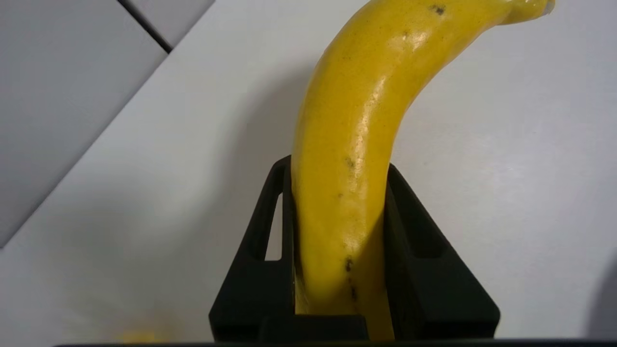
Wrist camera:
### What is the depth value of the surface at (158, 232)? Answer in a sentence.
The range from the camera to the surface at (158, 232) is 0.172 m.

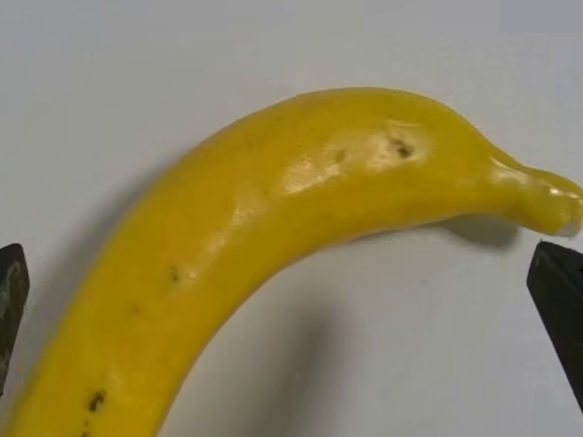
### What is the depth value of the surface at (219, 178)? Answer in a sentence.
The range from the camera to the surface at (219, 178) is 0.151 m.

